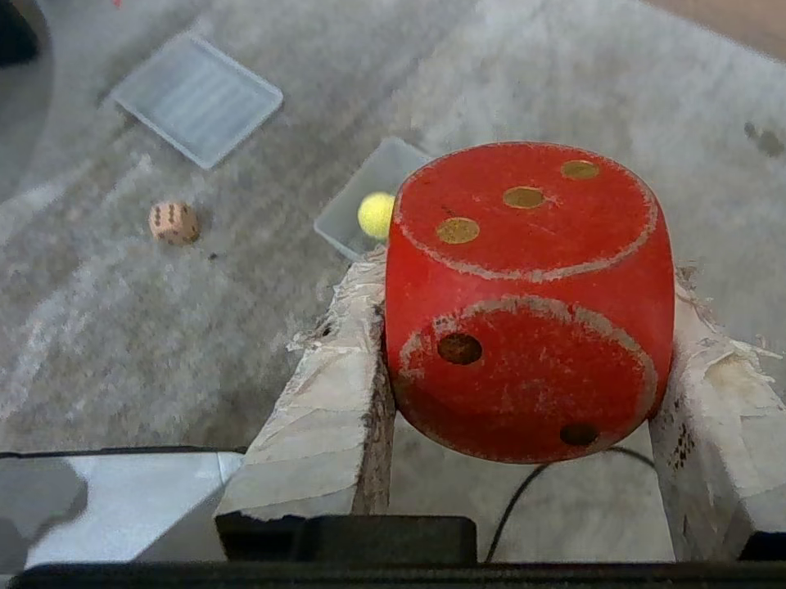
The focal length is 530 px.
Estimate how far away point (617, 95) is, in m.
0.869
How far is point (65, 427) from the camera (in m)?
0.730
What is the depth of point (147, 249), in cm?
82.4
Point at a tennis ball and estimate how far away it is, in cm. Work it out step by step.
Position in the image: (375, 207)
Endpoints: (370, 236), (379, 192)
Size in the image = √((379 − 370)² + (236 − 192)²) = 45 px
Actual size ≈ 6.5 cm
Depth = focal length × actual size ÷ size in the image = 530 × 6.5 ÷ 45 = 76.6 cm
